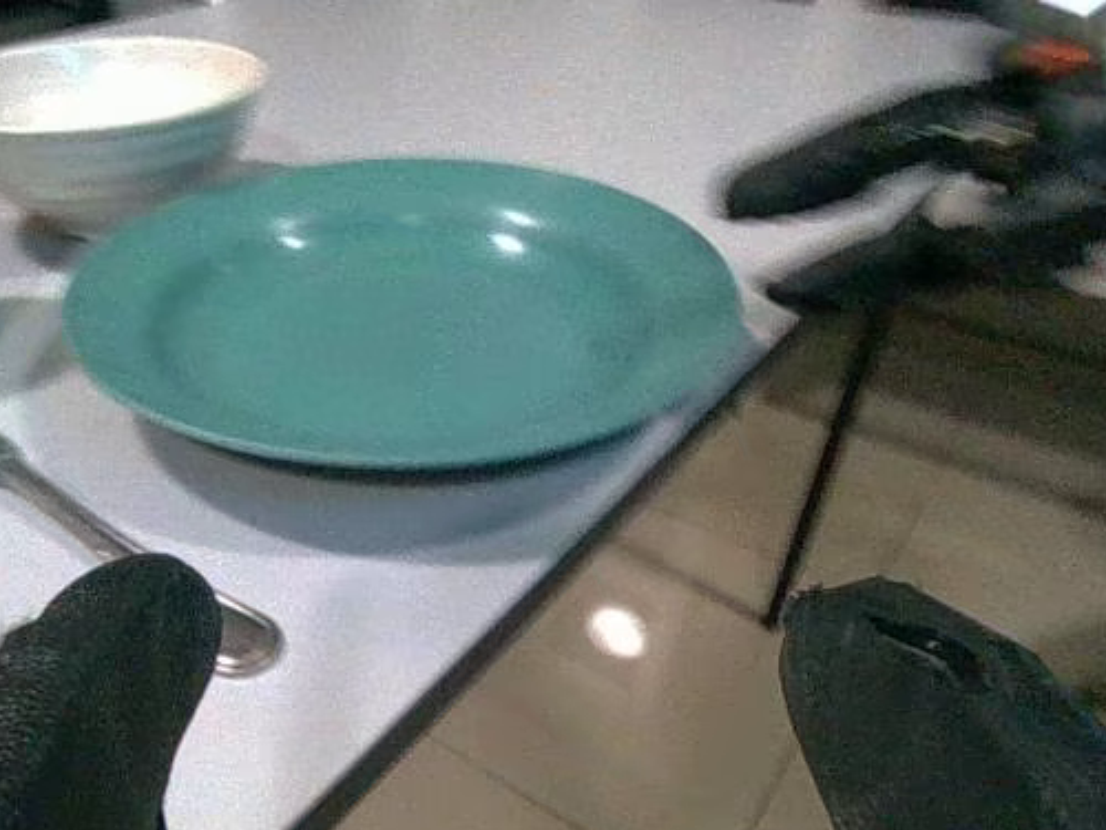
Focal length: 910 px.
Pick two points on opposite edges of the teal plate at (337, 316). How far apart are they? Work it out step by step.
Actual size ≈ 21.6 cm
Edges: (65, 325), (737, 304)
Size in the image = √((737 - 65)² + (325 - 304)²) = 672 px
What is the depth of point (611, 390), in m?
0.286
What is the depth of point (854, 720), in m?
0.086
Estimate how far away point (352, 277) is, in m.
0.362
